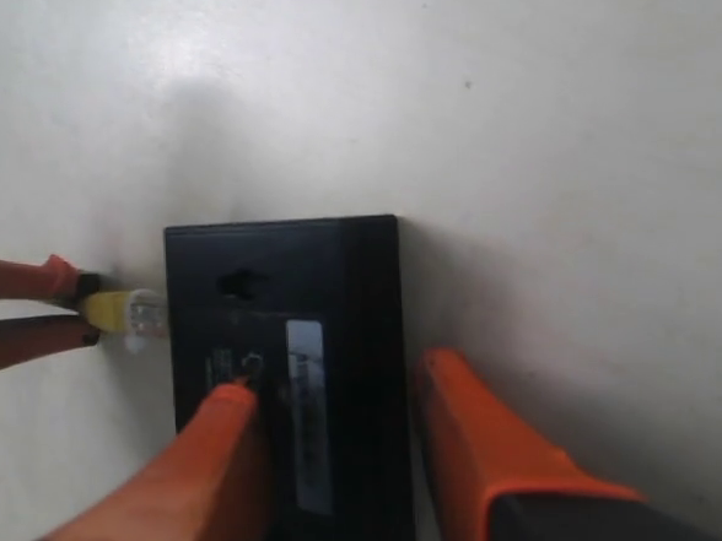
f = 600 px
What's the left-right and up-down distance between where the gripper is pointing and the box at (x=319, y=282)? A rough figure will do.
Lining up the fingers on the box at (x=319, y=282) means moving them 0.01 m left and 0.02 m up.
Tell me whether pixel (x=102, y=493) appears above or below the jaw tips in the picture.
Pixel (x=102, y=493) appears below the jaw tips in the picture.
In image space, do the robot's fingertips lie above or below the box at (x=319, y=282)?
The robot's fingertips appear below the box at (x=319, y=282) in the photo.
